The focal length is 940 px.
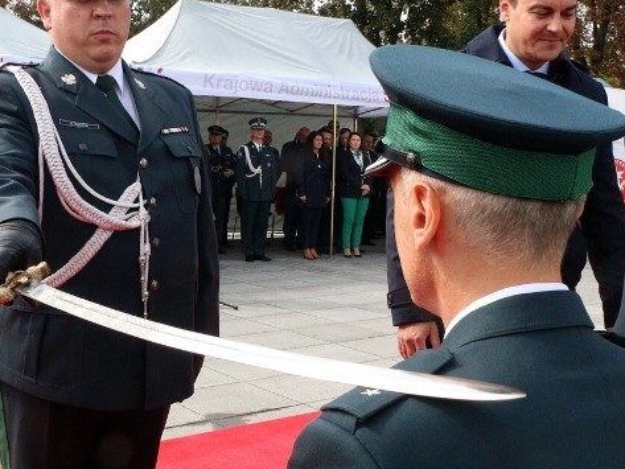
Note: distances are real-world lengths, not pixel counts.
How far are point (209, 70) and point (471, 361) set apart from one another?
10.8 metres

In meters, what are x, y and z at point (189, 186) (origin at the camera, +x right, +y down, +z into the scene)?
(-0.34, -0.13, 2.61)

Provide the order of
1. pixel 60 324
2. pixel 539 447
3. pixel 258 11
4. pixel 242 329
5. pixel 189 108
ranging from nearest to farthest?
pixel 539 447
pixel 60 324
pixel 189 108
pixel 242 329
pixel 258 11

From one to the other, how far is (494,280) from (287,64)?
1214 centimetres

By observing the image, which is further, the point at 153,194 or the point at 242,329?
the point at 242,329

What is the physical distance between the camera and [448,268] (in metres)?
1.20

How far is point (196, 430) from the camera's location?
4909mm

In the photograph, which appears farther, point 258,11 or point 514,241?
point 258,11

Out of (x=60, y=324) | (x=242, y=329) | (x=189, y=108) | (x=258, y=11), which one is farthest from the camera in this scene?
(x=258, y=11)

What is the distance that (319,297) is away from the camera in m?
10.0

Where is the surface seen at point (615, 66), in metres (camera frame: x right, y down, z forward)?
(8.22, -4.57, 25.83)

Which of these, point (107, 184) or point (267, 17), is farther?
point (267, 17)

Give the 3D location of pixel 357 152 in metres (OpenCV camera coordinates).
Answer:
(0.69, -1.26, 14.49)

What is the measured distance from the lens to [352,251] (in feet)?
47.5

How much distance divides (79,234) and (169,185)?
30cm

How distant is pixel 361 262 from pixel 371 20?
9.67 metres

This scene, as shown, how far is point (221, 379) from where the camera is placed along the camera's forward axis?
6.01 m

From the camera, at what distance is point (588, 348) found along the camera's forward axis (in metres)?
1.17

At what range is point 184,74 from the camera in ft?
36.3

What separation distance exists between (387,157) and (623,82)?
91.2 feet

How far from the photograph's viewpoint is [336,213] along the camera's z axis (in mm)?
14870

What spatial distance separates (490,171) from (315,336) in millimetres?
6683

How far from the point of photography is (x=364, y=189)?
13.9m
